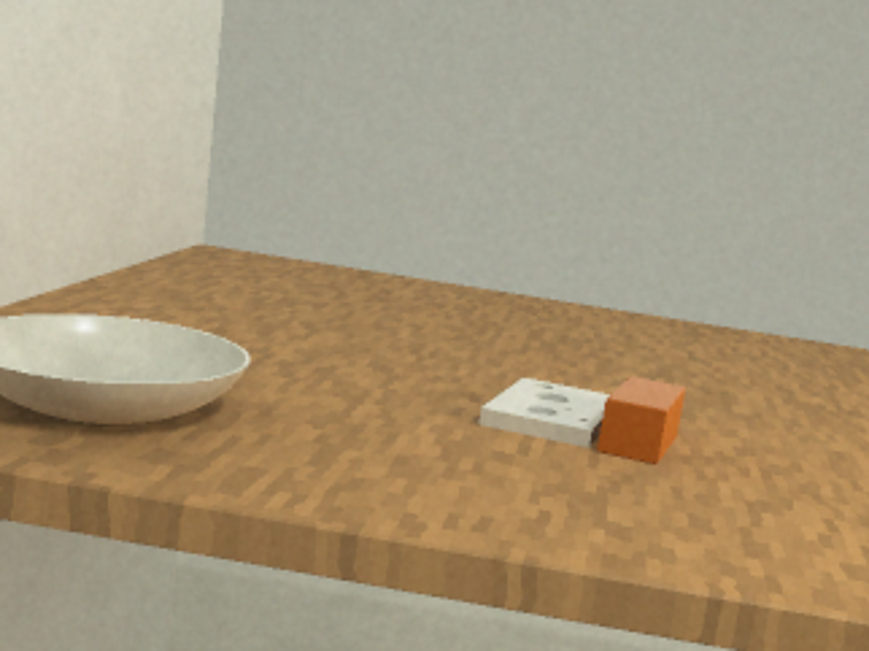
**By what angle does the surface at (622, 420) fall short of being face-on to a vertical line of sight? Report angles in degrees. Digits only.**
90

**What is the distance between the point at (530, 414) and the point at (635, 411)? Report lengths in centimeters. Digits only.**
8.2

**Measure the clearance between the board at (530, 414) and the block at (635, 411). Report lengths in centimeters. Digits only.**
0.7

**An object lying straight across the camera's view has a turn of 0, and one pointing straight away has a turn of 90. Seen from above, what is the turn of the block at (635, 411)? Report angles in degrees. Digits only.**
70

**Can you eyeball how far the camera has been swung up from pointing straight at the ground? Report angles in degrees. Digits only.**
79

